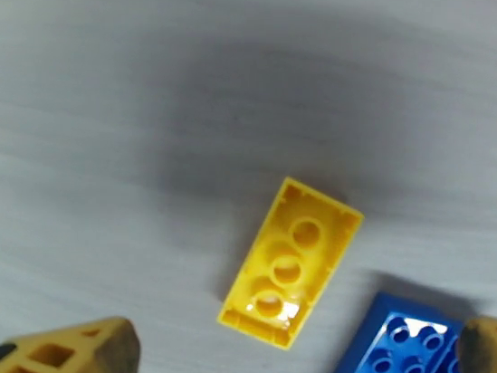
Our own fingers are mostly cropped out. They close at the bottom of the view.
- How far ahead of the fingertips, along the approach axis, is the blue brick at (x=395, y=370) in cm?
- 2.4cm.
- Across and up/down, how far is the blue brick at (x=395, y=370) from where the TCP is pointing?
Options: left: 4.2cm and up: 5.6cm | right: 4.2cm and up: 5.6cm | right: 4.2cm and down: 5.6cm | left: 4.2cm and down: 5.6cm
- right: 4.2cm and down: 5.6cm
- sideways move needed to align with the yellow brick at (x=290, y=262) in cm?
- Left: 0.2cm.
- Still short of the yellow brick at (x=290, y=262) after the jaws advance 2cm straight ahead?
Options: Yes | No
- Yes
